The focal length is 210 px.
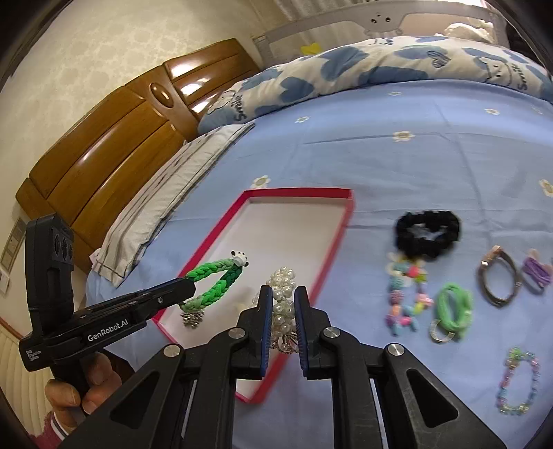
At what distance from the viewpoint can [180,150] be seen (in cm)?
89.1

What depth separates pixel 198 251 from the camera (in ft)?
1.082

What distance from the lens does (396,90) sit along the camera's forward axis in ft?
1.677

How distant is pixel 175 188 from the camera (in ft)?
1.916

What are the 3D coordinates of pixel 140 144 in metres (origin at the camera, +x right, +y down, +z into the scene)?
(-0.666, -0.435, 0.773)

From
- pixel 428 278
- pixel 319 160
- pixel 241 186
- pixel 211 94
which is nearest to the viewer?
pixel 428 278

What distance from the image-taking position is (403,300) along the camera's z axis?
179 millimetres

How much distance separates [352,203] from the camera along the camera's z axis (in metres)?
0.276

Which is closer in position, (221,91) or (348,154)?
(348,154)

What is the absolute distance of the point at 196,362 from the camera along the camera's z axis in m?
0.061

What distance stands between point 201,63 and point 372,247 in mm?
1468

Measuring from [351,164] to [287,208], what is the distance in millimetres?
145

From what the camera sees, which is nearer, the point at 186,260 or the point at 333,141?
the point at 186,260

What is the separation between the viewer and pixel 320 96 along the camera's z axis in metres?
0.714

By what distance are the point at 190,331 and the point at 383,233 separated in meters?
0.287

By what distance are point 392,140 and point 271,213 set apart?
285mm

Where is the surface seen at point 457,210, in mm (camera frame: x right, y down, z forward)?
(229, -34, 205)

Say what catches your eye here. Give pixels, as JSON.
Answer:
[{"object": "pastel bead bracelet", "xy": [518, 380]}, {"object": "purple tie", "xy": [536, 271]}, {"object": "brown bangle", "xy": [498, 280]}, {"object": "green hair tie", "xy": [453, 307]}, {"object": "pearl bracelet", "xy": [284, 285]}, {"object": "colourful bead bracelet", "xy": [408, 301]}]
